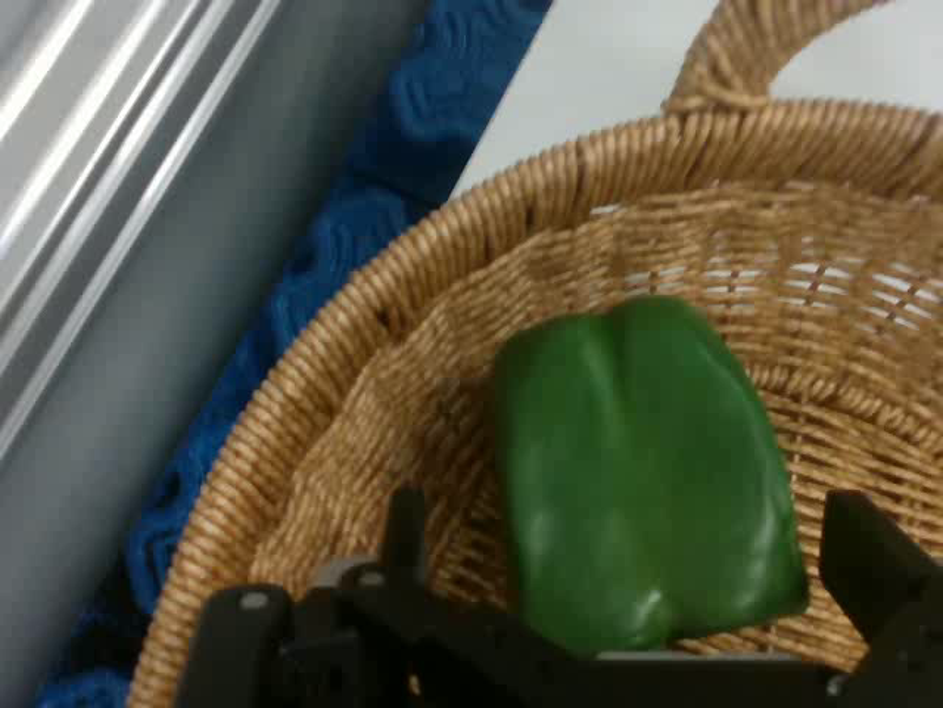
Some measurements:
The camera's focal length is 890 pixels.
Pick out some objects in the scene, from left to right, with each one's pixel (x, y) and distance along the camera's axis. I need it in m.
blue textured fabric: [422, 132]; 0.534 m
green bell pepper: [641, 465]; 0.185 m
brown wicker basket: [809, 233]; 0.224 m

